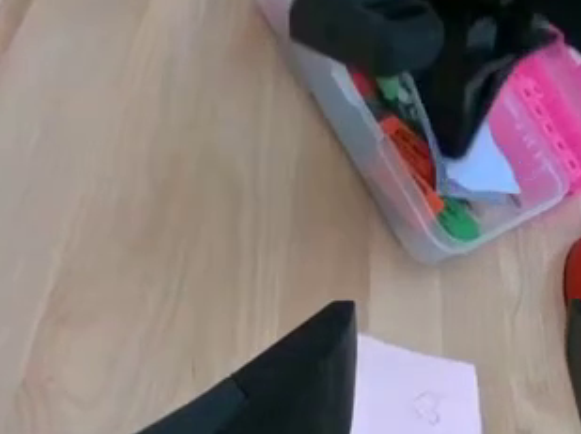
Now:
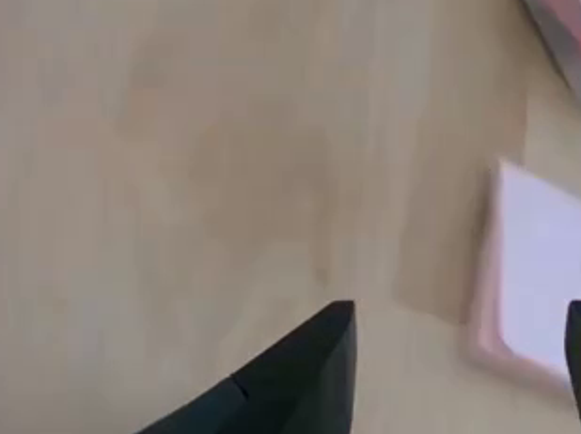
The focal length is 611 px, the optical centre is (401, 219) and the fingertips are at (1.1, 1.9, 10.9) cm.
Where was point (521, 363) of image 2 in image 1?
out of view
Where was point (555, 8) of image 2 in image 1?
[383, 188]
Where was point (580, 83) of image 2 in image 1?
[409, 245]
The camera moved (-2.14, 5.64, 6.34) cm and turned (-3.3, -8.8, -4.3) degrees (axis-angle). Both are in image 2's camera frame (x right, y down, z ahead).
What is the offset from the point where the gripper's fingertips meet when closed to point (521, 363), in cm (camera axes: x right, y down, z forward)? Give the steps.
In image 1: out of view, so can't triangulate
Estimated depth ≈ 19.0 cm
Right of the camera = (x - centre x) · depth / focal length = (521 - 401) · 19.0 / 611 = 3.7 cm
Down from the camera = (y - centre y) · depth / focal length = (363 - 219) · 19.0 / 611 = 4.5 cm
From the fingertips = (right, down, depth) - fingertips = (3.7, 4.5, 19.0) - (1.1, 1.9, 10.9) = (2.6, 2.6, 8.1) cm
Between the fingers? no
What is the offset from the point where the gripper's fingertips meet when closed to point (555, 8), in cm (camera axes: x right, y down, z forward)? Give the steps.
In image 1: (383, 188)
Lens distortion: small
Corrected for the turn = (383, 188) rotated by (3.3, 8.8, 4.3) degrees = (481, 154)
Shift in y = 154 - 8 = 146 px
Pixels from centre = 154 - 219 = -65 px
Depth = (focal length · move down - pixels from centre · move ahead) / shift = (611 · 5.64 - (-65) · 6.34) / 146 = (3446.04 - (-412.1)) / 146 = 3858.14 / 146 = 26.4 cm
Right of the camera = (x - centre x) · depth / focal length = (555 - 401) · 26.4 / 611 = 6.7 cm
Down from the camera = (y - centre y) · depth / focal length = (8 - 219) · 26.4 / 611 = -9.1 cm
From the fingertips = (right, down, depth) - fingertips = (6.7, -9.1, 26.4) - (1.1, 1.9, 10.9) = (5.6, -11.0, 15.5) cm
Between the fingers? no
